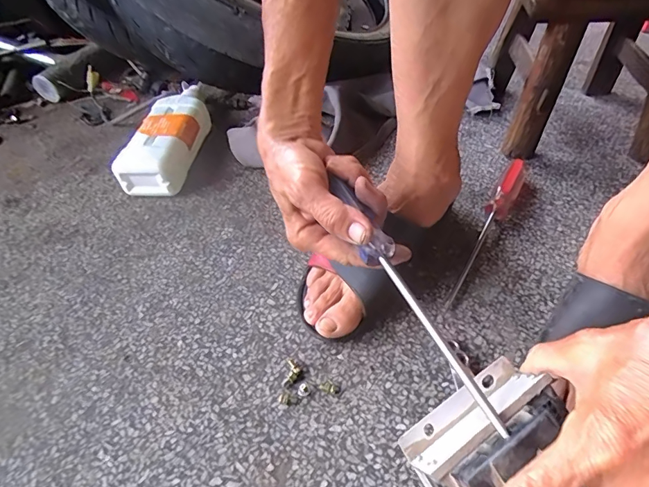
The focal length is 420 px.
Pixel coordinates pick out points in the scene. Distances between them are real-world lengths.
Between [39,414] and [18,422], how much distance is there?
16 mm

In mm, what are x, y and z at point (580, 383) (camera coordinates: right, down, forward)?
(129, 70, 203)

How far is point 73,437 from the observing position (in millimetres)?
351

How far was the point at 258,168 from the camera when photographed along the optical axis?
1.885 ft

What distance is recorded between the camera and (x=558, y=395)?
0.237m

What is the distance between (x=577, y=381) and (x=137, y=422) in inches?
12.85

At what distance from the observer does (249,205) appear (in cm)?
52.5

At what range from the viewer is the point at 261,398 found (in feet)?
1.171

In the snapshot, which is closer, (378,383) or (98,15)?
(378,383)

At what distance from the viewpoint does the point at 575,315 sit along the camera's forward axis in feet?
1.023

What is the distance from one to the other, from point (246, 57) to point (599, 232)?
473 mm

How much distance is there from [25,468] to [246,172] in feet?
1.239

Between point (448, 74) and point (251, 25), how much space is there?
33.0 cm

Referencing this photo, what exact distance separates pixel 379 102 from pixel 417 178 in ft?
1.080

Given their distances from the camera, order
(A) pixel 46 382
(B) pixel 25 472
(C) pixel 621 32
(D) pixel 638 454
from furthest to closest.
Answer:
(C) pixel 621 32 > (A) pixel 46 382 > (B) pixel 25 472 > (D) pixel 638 454

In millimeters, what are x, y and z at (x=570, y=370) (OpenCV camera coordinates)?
(130, 67, 215)

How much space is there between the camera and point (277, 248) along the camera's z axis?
1.550 feet

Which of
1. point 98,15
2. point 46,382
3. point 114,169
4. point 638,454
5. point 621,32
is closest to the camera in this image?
point 638,454

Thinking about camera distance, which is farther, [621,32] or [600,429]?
[621,32]

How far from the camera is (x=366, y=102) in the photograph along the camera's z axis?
0.641 metres

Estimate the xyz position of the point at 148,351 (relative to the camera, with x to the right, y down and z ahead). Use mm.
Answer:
(-162, 99, 399)

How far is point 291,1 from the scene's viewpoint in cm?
34.2
